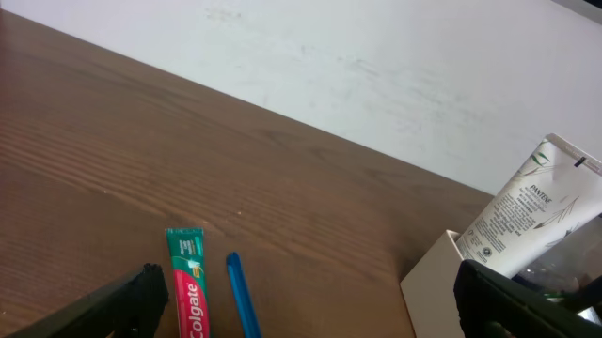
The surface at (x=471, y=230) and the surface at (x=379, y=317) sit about 12.4cm from each other.
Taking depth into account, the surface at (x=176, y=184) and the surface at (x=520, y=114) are 62.2cm apart.
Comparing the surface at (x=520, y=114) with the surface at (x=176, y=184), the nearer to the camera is the surface at (x=176, y=184).
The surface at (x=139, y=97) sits 46.3cm from the camera.
